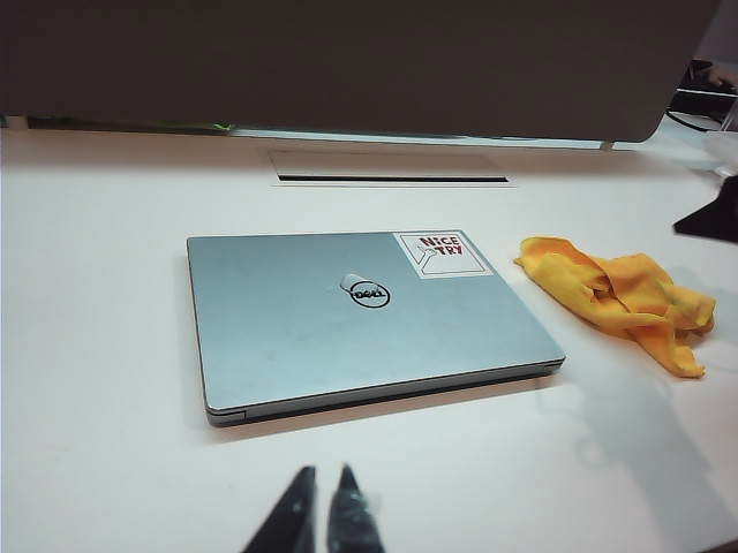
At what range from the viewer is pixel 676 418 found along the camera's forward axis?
0.482m

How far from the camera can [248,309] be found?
463 mm

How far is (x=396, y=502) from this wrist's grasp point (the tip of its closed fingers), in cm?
29.4

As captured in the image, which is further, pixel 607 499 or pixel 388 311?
pixel 388 311

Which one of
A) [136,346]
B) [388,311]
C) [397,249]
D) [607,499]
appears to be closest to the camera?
[607,499]

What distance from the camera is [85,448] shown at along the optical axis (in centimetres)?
35.4

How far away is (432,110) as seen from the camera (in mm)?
866

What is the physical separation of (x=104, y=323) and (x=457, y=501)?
0.321m

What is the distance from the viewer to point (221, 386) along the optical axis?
0.390 metres

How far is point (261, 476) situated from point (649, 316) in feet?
1.356

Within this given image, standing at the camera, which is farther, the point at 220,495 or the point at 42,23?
the point at 42,23

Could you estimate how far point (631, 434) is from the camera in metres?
0.455

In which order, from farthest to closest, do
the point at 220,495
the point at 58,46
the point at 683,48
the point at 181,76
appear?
1. the point at 683,48
2. the point at 181,76
3. the point at 58,46
4. the point at 220,495

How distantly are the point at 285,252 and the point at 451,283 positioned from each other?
17.7 centimetres

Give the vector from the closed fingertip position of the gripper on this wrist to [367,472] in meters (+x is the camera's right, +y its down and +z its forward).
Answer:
(0.001, 0.103, 0.283)

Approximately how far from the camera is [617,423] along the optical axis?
1.522 feet

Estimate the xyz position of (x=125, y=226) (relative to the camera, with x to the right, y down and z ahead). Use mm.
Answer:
(-271, -55, 562)

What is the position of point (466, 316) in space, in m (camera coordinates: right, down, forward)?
(0.086, 0.038, 0.513)

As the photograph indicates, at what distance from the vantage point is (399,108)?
0.845 m

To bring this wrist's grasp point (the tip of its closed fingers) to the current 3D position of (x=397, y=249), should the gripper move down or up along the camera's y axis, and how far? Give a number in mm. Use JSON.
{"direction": "up", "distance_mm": 70}

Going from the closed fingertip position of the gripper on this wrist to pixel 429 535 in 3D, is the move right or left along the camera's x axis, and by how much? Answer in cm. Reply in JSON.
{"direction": "right", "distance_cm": 4.3}

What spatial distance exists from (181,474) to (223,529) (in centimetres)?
4.9

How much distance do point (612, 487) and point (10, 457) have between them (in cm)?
42.7

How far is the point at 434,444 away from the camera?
0.409 m

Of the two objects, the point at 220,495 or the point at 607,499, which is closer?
the point at 220,495

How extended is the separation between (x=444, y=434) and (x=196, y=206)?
1.290ft

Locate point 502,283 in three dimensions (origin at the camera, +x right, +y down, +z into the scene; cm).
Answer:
(13.5, 0.7, 57.1)
